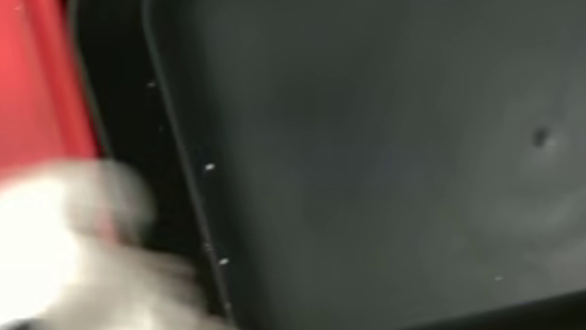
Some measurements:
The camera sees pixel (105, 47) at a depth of 17.9cm.
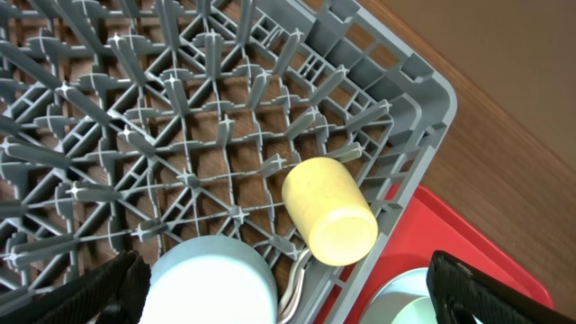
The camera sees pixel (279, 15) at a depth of 33.2cm.
